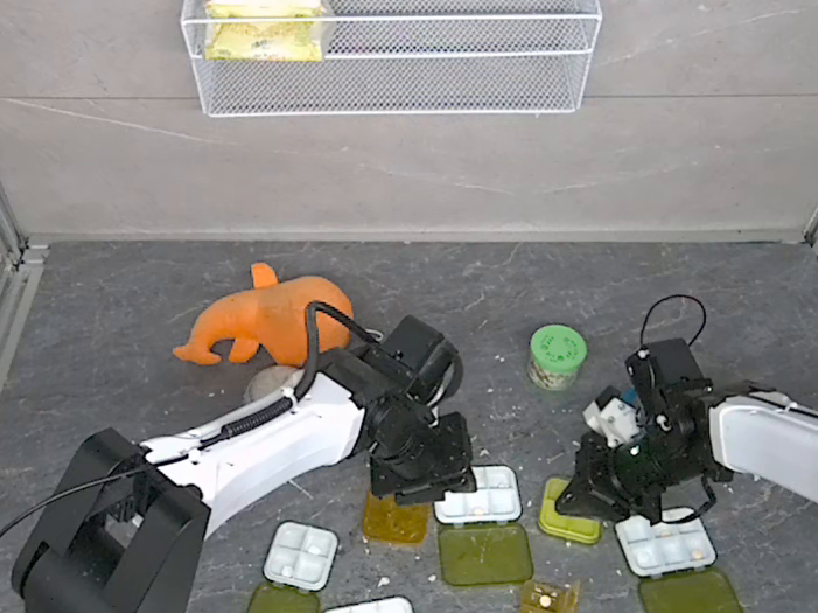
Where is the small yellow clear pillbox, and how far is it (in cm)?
(547, 607), 88.4 cm
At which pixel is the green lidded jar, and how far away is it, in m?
(556, 354), 1.043 m
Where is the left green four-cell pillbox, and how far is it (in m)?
(296, 563), 0.911 m
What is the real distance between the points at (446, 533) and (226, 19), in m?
0.599
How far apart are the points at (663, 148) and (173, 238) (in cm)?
70.0
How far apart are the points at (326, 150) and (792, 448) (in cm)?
72.6
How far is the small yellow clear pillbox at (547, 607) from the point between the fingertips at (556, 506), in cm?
11.0
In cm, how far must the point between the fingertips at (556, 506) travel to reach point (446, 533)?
12.5
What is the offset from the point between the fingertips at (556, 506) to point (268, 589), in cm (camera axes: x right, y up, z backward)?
-31.1, -7.7, 4.4
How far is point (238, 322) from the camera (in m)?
1.081
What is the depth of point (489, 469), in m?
0.981
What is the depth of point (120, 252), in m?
1.223
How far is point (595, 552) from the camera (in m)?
0.933
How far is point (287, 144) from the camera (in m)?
1.149
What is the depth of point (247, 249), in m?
1.225
